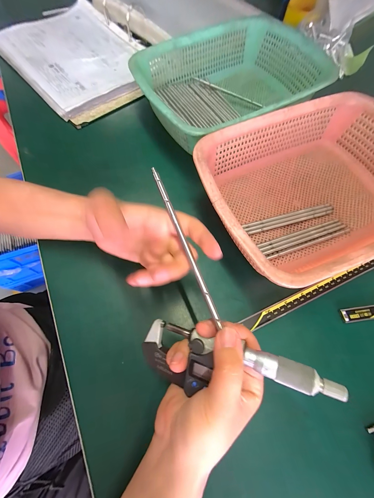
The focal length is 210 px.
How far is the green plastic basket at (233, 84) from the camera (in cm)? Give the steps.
Opposite edges: (157, 117), (317, 43)
True size ≈ 31.4 cm
Apparent size = √((317 − 157)² + (117 − 43)²) = 176 px
Depth = focal length × true size ÷ apparent size = 210 × 31.4 ÷ 176 = 37.5 cm
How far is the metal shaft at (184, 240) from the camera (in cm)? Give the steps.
Opposite edges: (152, 167), (220, 329)
True size ≈ 15.6 cm
Apparent size = √((220 − 152)² + (329 − 167)²) = 176 px
Depth = focal length × true size ÷ apparent size = 210 × 15.6 ÷ 176 = 18.6 cm
